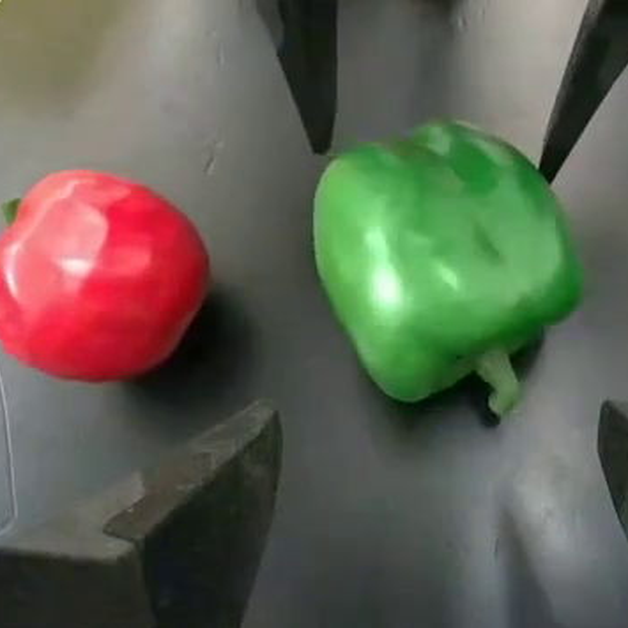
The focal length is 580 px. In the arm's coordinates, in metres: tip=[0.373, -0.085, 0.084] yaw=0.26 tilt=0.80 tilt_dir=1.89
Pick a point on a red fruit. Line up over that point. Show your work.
Red fruit: at (92, 294)
Where the gripper would land: (439, 498)
Offset right in the picture ≈ -0.098 m
Offset up in the picture ≈ 0.049 m
Picture right, in the arm's axes = (cos(yaw), sin(yaw)) = (cos(0.26), sin(0.26)) = (0.966, 0.257)
Picture up, in the arm's axes = (-sin(yaw), cos(yaw)) = (-0.257, 0.966)
Move = offset right × picture right + offset up × picture up = -0.098 × (0.966, 0.257) + 0.049 × (-0.257, 0.966) = (-0.107, 0.022) m
New position = tip + move = (0.373, -0.085) + (-0.107, 0.022) = (0.266, -0.063) m
Length of the move = √((-0.107)² + 0.022²) = 0.109 m
Already lined up (within 0.02 m)? 0.109 ≥ 0.02, so no
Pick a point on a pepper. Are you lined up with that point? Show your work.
Pepper: at (450, 273)
Where the gripper would land: (439, 498)
Offset right in the picture ≈ 0.005 m
Offset up in the picture ≈ 0.045 m
Picture right, in the arm's axes = (cos(yaw), sin(yaw)) = (cos(0.26), sin(0.26)) = (0.966, 0.257)
Picture up, in the arm's axes = (-sin(yaw), cos(yaw)) = (-0.257, 0.966)
Move = offset right × picture right + offset up × picture up = 0.005 × (0.966, 0.257) + 0.045 × (-0.257, 0.966) = (-0.007, 0.045) m
New position = tip + move = (0.373, -0.085) + (-0.007, 0.045) = (0.366, -0.040) m
Length of the move = √((-0.007)² + 0.045²) = 0.046 m
Lined up (within 0.02 m)? 0.046 ≥ 0.02, so no
